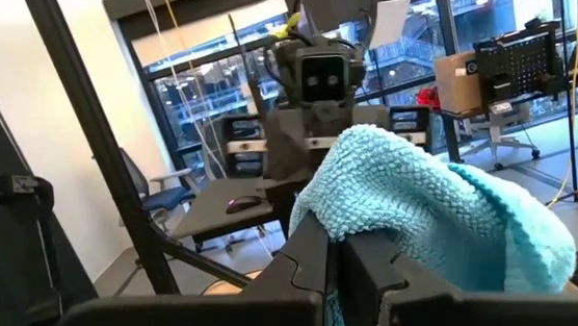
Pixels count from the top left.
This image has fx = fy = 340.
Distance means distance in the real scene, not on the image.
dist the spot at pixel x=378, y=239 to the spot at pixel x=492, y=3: 4433 mm
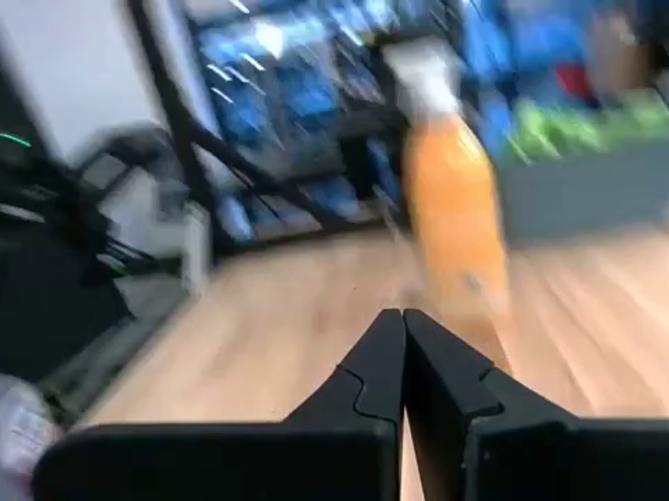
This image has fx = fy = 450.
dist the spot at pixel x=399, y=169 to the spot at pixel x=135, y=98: 3216 mm
